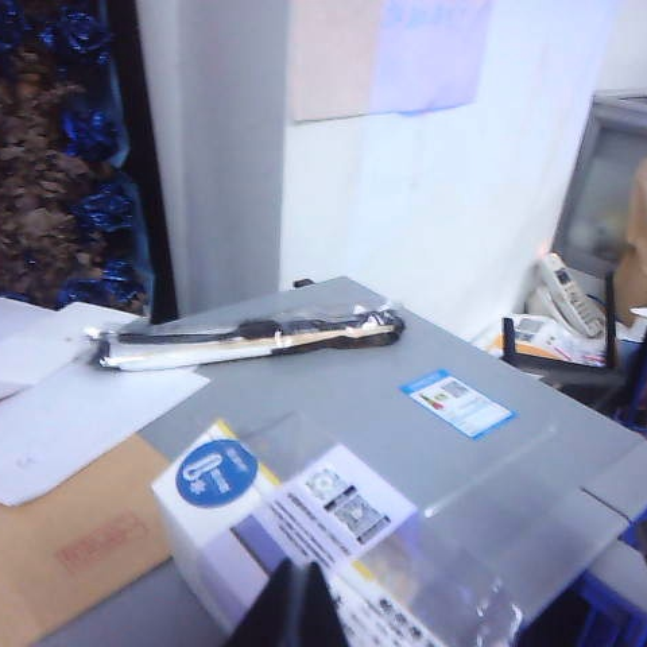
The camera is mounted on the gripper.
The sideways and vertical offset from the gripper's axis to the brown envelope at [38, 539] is 132 millimetres left and 133 millimetres down.
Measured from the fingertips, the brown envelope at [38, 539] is 225 millimetres away.
